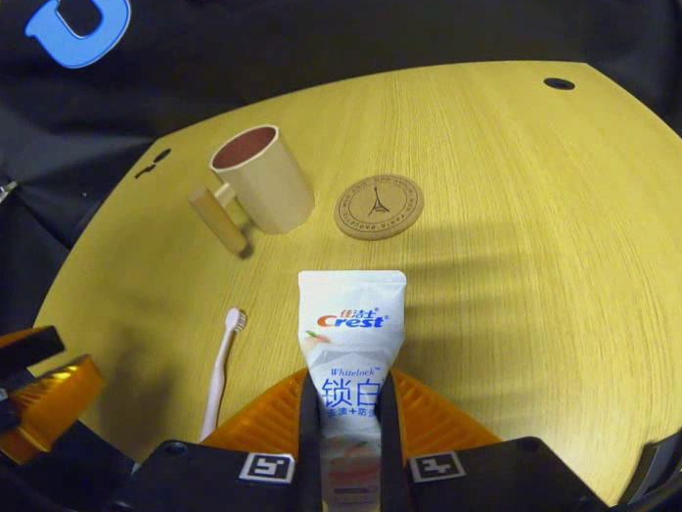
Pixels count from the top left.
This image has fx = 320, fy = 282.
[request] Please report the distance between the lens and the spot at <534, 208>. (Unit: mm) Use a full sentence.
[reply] The distance from the camera to the spot at <534, 208> is 244 millimetres.
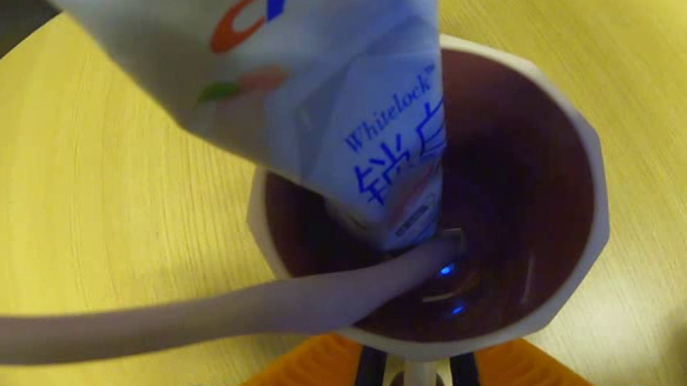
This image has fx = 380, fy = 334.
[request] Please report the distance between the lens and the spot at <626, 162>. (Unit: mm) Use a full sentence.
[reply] The distance from the camera to the spot at <626, 162> is 172 millimetres.
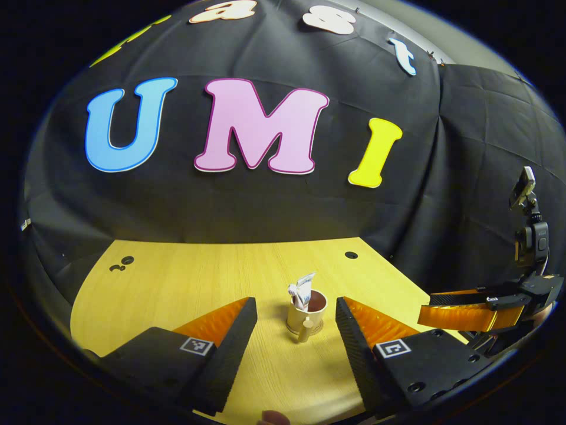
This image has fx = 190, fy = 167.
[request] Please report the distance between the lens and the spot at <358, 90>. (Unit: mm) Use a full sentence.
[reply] The distance from the camera to the spot at <358, 90> is 455 millimetres.
